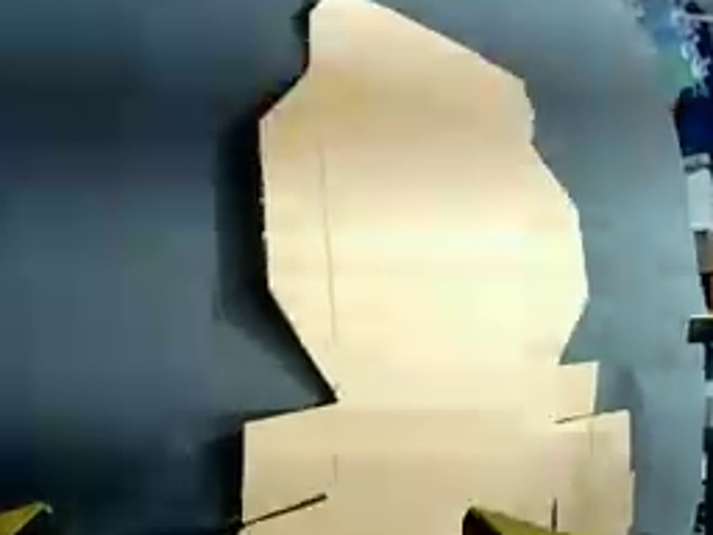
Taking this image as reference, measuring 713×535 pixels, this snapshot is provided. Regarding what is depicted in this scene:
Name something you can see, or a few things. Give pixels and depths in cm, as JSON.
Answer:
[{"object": "cardboard", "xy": [427, 291], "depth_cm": 26.7}]

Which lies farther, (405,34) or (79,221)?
(405,34)

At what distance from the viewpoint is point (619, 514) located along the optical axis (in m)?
0.370

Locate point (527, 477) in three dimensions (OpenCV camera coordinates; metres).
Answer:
(0.103, 0.119, 0.316)

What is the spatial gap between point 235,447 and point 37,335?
77 mm

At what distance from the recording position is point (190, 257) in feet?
0.614

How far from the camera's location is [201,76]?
0.655 ft

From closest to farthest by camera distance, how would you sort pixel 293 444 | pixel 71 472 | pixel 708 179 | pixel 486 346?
pixel 71 472 < pixel 293 444 < pixel 486 346 < pixel 708 179

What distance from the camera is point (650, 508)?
1.599 feet

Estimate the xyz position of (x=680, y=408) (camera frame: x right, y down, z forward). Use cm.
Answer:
(37.1, 14.8, 57.8)

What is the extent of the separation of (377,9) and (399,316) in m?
0.148

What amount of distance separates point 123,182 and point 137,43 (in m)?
0.052

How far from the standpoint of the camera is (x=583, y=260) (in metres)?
0.404

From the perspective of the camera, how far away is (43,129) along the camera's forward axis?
15.6 centimetres

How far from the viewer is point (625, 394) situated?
0.440 meters

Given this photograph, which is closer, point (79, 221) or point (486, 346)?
point (79, 221)

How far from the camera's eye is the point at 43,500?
14.1 centimetres

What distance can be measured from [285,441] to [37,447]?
88 mm
